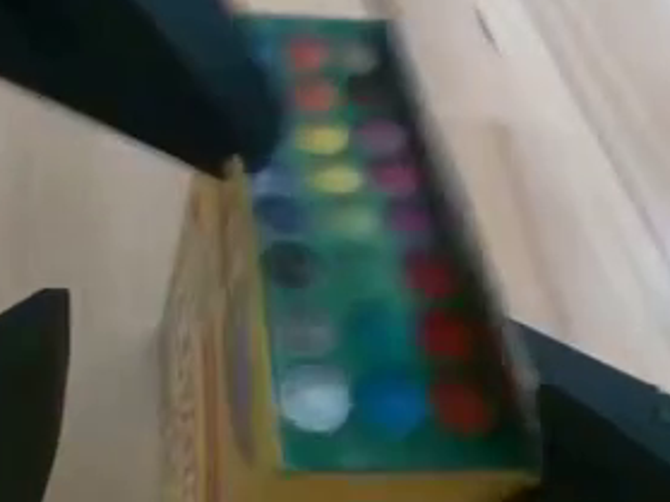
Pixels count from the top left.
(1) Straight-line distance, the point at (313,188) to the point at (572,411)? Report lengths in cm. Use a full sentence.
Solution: Measured in 3D, the distance from the point at (313,188) to the point at (572,411) is 3.7 centimeters.
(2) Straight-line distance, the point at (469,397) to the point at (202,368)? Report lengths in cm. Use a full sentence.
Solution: Measured in 3D, the distance from the point at (469,397) to the point at (202,368) is 4.9 centimeters.
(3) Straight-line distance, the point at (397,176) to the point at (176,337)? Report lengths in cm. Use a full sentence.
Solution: Measured in 3D, the distance from the point at (397,176) to the point at (176,337) is 7.0 centimeters.
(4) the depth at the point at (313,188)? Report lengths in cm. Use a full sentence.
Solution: The point at (313,188) has a depth from the camera of 9.5 centimeters.
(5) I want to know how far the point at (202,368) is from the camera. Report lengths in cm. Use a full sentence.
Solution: The distance from the camera to the point at (202,368) is 11.9 centimeters.
